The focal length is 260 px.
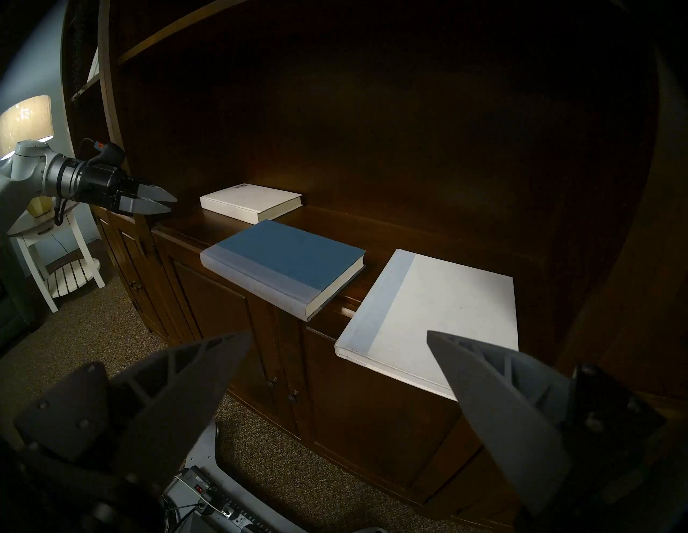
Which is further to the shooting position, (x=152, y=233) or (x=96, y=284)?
(x=96, y=284)

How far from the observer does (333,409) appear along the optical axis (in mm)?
550

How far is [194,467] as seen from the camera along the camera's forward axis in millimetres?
697

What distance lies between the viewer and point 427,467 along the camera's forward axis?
47.9cm

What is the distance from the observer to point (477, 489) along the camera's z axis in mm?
444

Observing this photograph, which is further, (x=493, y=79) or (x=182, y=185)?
(x=182, y=185)

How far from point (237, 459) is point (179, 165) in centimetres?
96.9

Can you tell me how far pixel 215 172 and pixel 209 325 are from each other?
17.45 inches

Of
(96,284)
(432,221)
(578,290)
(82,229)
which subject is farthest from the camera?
(82,229)

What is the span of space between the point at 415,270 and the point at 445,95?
318mm

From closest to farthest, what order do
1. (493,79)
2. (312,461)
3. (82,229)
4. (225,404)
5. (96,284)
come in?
1. (493,79)
2. (312,461)
3. (225,404)
4. (96,284)
5. (82,229)

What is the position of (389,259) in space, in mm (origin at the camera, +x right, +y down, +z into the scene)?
(93, -10, 486)

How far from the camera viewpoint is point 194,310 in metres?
0.705

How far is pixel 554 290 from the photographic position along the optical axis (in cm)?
36.9

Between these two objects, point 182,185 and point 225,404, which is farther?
point 225,404

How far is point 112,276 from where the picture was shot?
1737mm

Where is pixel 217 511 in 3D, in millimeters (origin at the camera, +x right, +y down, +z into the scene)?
(-334, 676, 570)

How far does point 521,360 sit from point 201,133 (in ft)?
2.771

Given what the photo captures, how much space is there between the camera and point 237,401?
1011 mm

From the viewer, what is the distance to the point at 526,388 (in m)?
0.068

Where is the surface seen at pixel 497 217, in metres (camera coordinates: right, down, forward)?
(0.307, -0.092, 0.485)

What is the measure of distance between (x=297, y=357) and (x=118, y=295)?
5.692ft
